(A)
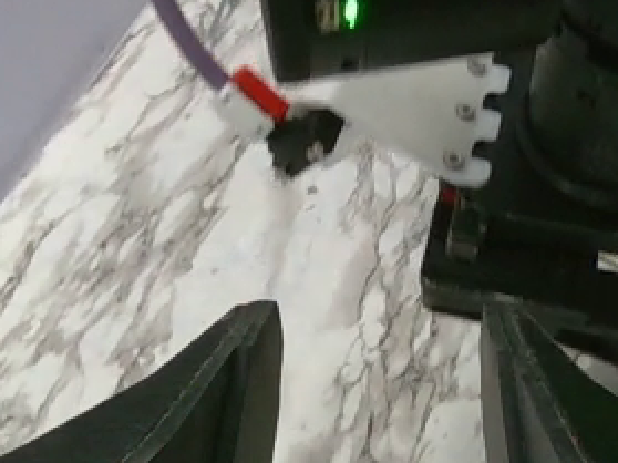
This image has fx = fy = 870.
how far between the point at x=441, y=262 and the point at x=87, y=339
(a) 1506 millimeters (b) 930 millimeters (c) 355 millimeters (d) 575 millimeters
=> (c)
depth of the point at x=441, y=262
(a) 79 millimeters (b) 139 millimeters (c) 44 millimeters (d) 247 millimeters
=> (d)
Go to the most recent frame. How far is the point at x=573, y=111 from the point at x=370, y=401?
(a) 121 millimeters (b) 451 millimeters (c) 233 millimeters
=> (c)
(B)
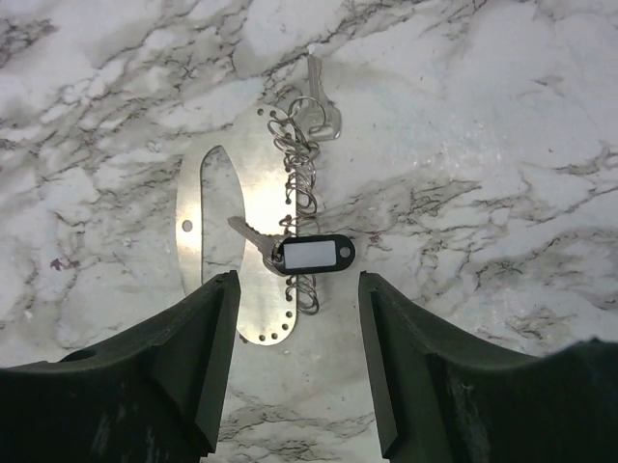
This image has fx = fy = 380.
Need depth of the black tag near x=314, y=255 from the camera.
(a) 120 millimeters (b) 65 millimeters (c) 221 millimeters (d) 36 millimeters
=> (c)
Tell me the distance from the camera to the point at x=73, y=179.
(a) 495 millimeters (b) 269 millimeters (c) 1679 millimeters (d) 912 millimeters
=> (b)
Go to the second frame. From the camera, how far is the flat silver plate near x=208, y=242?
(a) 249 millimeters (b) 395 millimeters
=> (a)
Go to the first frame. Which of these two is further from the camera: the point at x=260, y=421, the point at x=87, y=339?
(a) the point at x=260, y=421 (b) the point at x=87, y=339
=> (b)
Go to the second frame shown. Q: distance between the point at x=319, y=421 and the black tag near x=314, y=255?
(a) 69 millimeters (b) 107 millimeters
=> (b)
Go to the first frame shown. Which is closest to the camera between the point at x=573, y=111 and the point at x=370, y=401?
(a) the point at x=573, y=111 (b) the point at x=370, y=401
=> (a)
